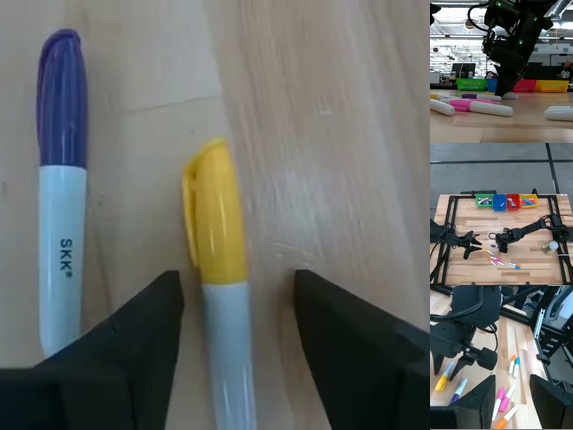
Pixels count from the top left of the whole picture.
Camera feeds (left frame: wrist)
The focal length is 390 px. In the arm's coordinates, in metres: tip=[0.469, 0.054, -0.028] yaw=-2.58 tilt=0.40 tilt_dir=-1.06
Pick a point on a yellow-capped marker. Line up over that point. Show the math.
Yellow-capped marker: pixel (216, 258)
Going straight down, the gripper lands at: (237, 283)
Gap right in the image ≈ -0.007 m
Gap up in the image ≈ 0.008 m
Image right, in the arm's axes = (cos(yaw), sin(yaw)) = (cos(-2.58), sin(-2.58)) = (-0.846, -0.533)
Image up, in the arm's axes = (-sin(yaw), cos(yaw)) = (0.533, -0.846)
Move = gap right × image right + gap up × image up = -0.007 × (-0.846, -0.533) + 0.008 × (0.533, -0.846) = (0.010, -0.003) m
Target = tip + move = (0.469, 0.054) + (0.010, -0.003) = (0.479, 0.051) m
Length of the move = √(0.010² + (-0.003)²) = 0.010 m
Lined up to begin with (within 0.02 m)? 0.010 < 0.02, so yes
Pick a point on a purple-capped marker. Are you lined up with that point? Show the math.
Purple-capped marker: pixel (61, 179)
Going straight down, the gripper lands at: (237, 283)
Gap right in the image ≈ -0.041 m
Gap up in the image ≈ 0.026 m
Image right, in the arm's axes = (cos(yaw), sin(yaw)) = (cos(-2.58), sin(-2.58)) = (-0.846, -0.533)
Image up, in the arm's axes = (-sin(yaw), cos(yaw)) = (0.533, -0.846)
Move = gap right × image right + gap up × image up = -0.041 × (-0.846, -0.533) + 0.026 × (0.533, -0.846) = (0.049, 0.000) m
Target = tip + move = (0.469, 0.054) + (0.049, 0.000) = (0.518, 0.054) m
Length of the move = √(0.049² + 0.000²) = 0.049 m
Lined up (within 0.02 m)? 0.049 ≥ 0.02, so no
